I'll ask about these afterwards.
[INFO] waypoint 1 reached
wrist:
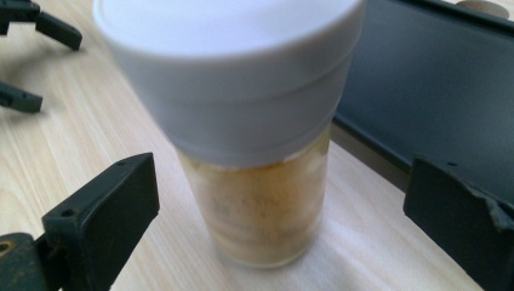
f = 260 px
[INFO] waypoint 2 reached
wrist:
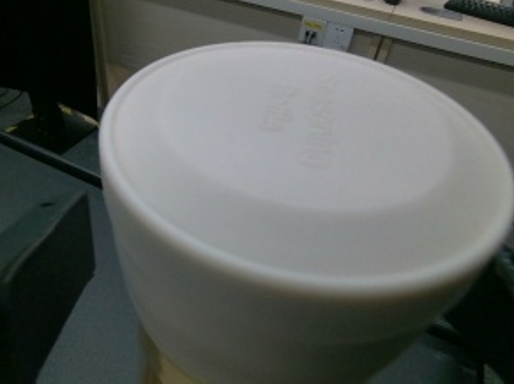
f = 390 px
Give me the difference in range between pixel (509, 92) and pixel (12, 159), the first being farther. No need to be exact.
~108 cm
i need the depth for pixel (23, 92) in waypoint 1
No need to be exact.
~20 cm
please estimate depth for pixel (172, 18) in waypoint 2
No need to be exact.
~145 cm
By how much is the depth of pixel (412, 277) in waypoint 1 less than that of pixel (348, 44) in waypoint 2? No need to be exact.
119 cm
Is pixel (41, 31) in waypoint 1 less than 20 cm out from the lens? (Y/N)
N
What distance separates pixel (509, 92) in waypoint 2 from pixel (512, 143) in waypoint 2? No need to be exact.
~19 cm
